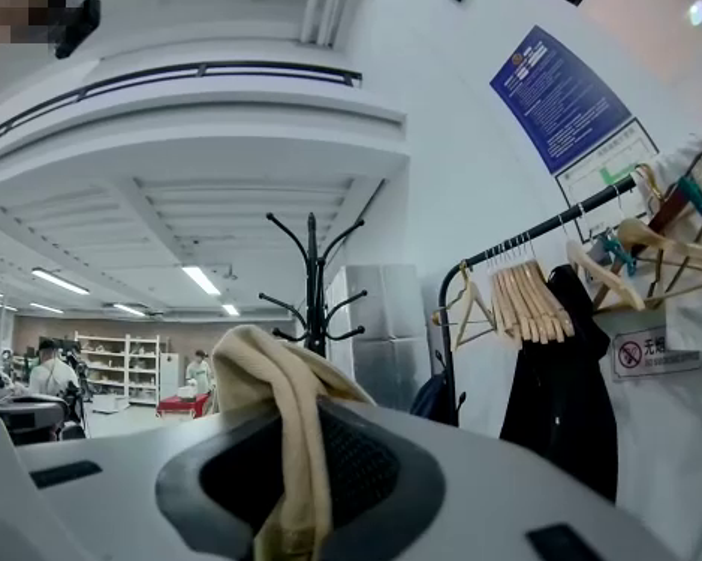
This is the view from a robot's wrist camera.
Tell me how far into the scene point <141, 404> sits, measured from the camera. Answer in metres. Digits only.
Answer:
3.608
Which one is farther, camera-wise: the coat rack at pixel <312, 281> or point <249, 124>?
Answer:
point <249, 124>
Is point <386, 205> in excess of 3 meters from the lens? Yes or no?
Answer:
No.
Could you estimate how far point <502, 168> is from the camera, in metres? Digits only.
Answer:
0.713
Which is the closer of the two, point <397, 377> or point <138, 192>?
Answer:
point <397, 377>
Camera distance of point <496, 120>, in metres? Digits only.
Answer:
0.690
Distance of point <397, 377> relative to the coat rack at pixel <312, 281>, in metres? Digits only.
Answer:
0.561
